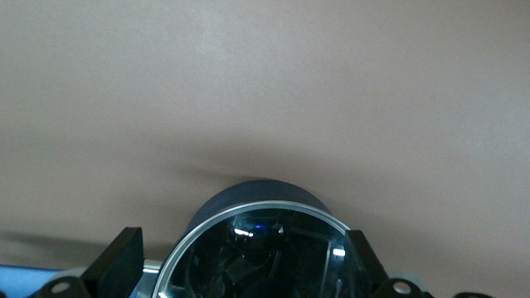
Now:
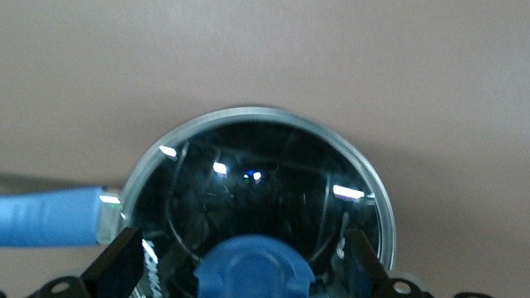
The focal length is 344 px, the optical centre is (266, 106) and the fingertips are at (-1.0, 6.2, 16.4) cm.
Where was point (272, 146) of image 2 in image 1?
[281, 216]
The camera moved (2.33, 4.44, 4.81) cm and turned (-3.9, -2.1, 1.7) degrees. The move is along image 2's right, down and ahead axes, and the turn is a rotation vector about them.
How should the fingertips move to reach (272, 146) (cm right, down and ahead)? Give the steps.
Same point in image 1: (281, 216)
Lens distortion: small
With the camera's turn undone = (281, 216) rotated by (3.9, 2.1, -1.7) degrees = (296, 190)
Parallax in y = 190 − 146 = 44 px
Pixels from centre = 190 − 106 = 84 px
Depth = (focal length × move down − pixels from centre × move ahead) ÷ parallax = (344 × 4.44 − 84 × 4.81) ÷ 44 = (1527.36 − 404.04) ÷ 44 = 1123.32 ÷ 44 = 25.5 cm
Right of the camera = (x − centre x) × depth ÷ focal length = (272 − 266) × 25.5 ÷ 344 = 0.4 cm
Down from the camera = (y − centre y) × depth ÷ focal length = (146 − 106) × 25.5 ÷ 344 = 3.0 cm
Offset = (right, down, depth) − fingertips = (0.4, 3.0, 25.5) − (-1.0, 6.2, 16.4) = (1.4, -3.2, 9.1) cm
Is that point where the fingertips would close? no
